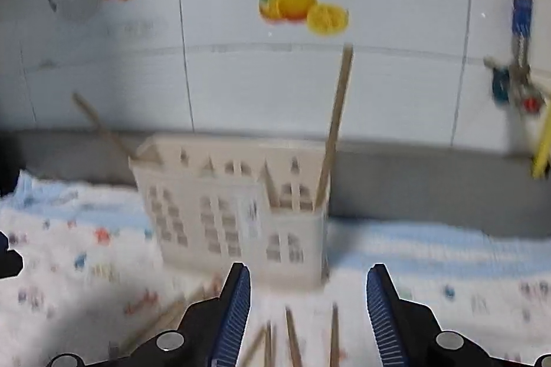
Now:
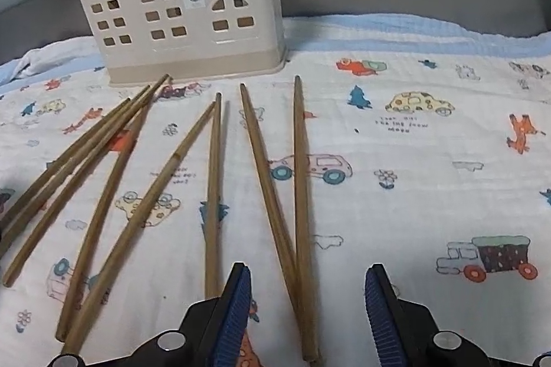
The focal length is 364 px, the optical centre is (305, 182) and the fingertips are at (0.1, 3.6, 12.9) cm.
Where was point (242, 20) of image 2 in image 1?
[293, 254]
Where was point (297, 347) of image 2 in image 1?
out of view
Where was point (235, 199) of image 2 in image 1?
out of view
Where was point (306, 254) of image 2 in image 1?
out of view
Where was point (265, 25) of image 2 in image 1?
[313, 262]
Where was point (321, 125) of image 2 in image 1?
[351, 363]
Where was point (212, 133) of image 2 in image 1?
[264, 363]
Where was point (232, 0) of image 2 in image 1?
[286, 236]
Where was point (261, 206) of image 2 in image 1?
out of view
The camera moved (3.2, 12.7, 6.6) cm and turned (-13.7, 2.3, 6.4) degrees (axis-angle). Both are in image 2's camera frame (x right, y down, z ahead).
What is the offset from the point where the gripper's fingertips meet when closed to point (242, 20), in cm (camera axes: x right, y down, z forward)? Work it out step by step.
Same point in image 1: (293, 254)
Lens distortion: too large to triangulate
Depth by eye ≈ 28.8 cm
Right of the camera ≈ -5.4 cm
Down from the camera ≈ -14.0 cm
Offset = (right, down, depth) - fingertips = (-5.4, -14.0, 28.8) - (0.1, 3.6, 12.9) = (-5.5, -17.6, 15.9) cm
Would closing now pinch that exact spot? no
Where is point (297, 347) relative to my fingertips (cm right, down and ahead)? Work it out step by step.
Same point in image 1: out of view, so can't triangulate
Depth by eye ≈ 15.0 cm
Right of the camera ≈ -0.3 cm
Down from the camera ≈ 7.3 cm
Offset = (right, down, depth) - fingertips = (-0.3, 7.3, 15.0) - (0.1, 3.6, 12.9) = (-0.4, 3.7, 2.1) cm
Would closing now pinch that exact spot? no
